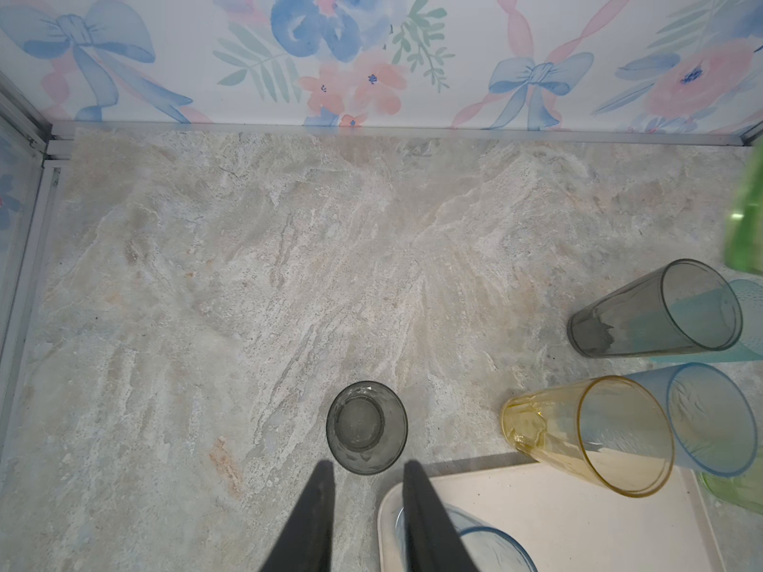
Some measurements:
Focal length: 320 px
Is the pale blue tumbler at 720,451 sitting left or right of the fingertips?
right
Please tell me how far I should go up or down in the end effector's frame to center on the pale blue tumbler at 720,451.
15.3 centimetres down
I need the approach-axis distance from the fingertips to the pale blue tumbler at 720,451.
12.6 centimetres
